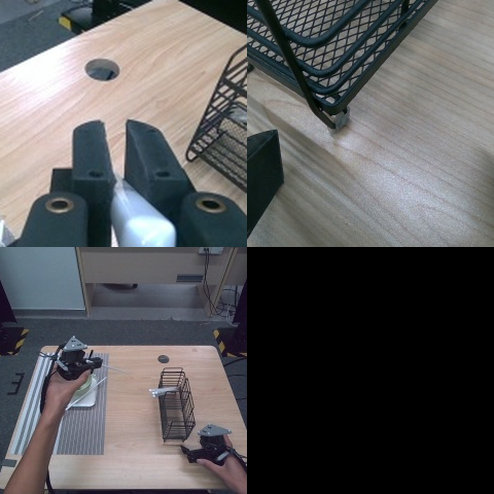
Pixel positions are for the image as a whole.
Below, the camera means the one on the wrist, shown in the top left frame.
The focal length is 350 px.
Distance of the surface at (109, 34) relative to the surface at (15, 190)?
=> About 0.314 m.
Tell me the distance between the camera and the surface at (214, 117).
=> About 0.385 m.
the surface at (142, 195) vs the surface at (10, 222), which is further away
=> The surface at (10, 222).
